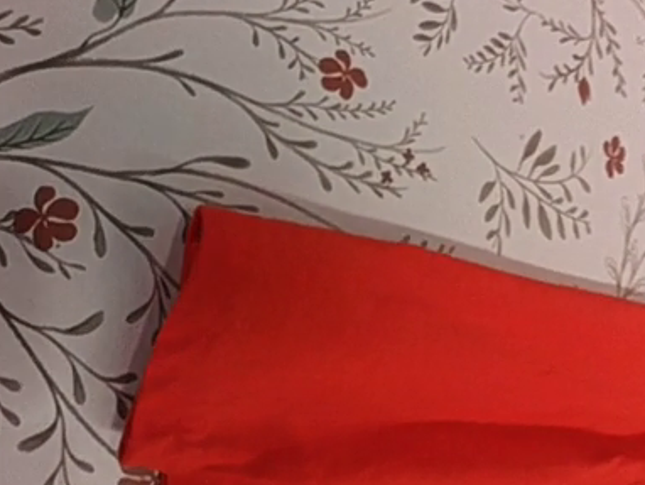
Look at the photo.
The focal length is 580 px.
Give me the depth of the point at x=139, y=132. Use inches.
Around 5.4 in
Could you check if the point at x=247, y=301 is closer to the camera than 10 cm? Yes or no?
No
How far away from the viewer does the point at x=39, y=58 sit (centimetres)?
Around 12.6 cm
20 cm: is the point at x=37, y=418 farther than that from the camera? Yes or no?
No
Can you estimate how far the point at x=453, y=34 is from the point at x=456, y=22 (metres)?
Around 0.005 m
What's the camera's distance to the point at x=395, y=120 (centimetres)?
Around 16.9 cm
